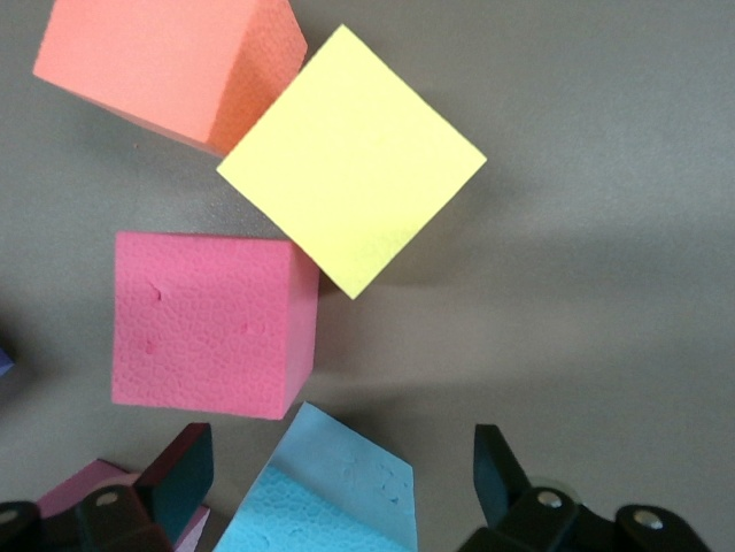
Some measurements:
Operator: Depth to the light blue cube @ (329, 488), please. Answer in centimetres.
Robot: About 15.4 cm.
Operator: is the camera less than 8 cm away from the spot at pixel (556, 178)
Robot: No.
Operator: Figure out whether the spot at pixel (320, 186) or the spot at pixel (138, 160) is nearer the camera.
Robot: The spot at pixel (320, 186).
